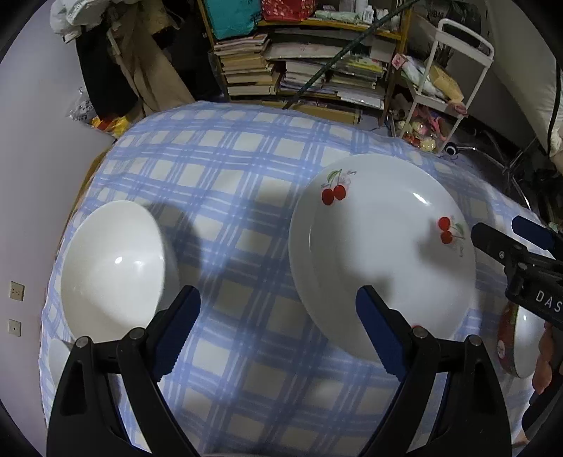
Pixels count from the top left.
Operator: In terms of depth, which comes first from the camera: the bookshelf seen at (310, 63) or the large white bowl seen at (113, 264)?
Robot: The large white bowl
Operator: i need the depth for pixel (260, 82)
In cm, please.
Robot: 71.5 cm
Operator: Check which of the cherry-patterned plate seen at (380, 253) and the blue checked tablecloth seen at (246, 197) is farther from the camera.
Robot: The blue checked tablecloth
